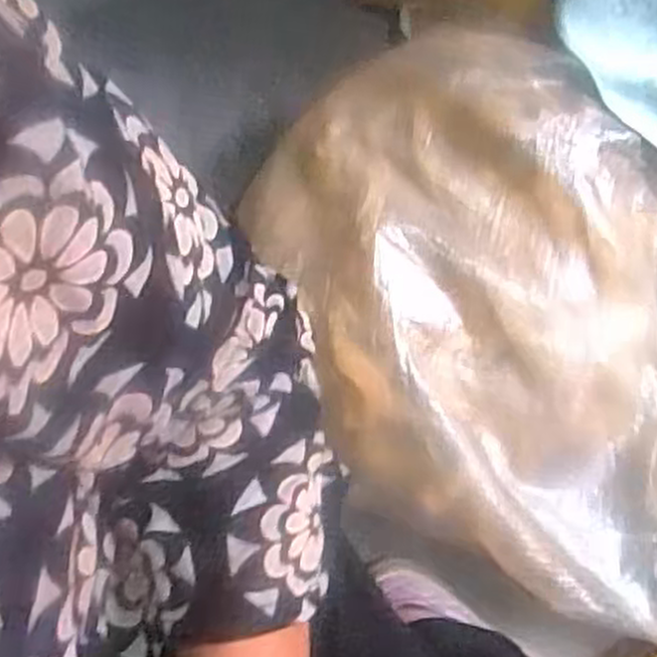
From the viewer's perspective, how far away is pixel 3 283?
0.190 meters

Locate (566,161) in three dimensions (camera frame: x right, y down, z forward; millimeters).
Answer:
(191, -134, 604)

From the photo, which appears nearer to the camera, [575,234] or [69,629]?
[69,629]

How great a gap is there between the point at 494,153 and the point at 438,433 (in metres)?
0.230

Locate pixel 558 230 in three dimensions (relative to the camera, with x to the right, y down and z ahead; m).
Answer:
(0.192, -0.082, 0.632)

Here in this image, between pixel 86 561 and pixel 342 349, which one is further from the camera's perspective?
pixel 342 349

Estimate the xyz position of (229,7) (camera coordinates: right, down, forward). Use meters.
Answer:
(-0.100, -0.335, 0.826)

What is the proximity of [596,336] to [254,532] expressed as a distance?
0.427 meters

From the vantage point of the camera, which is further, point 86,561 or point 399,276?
point 399,276

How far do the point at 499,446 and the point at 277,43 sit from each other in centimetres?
49.9

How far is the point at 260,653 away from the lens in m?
0.285

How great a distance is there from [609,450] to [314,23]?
1.759ft

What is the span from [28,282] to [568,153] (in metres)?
0.502

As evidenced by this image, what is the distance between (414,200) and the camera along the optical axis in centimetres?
63.1

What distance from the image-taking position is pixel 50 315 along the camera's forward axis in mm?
205

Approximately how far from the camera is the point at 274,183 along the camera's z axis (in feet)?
2.245

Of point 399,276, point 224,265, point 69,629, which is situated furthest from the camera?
point 399,276

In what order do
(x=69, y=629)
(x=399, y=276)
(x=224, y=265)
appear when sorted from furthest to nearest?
(x=399, y=276) > (x=224, y=265) > (x=69, y=629)

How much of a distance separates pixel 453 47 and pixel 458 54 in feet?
0.034

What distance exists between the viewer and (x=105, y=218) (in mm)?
202

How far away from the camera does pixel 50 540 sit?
23.9 cm

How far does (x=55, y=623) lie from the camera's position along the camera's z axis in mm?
240

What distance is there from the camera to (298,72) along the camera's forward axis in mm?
869
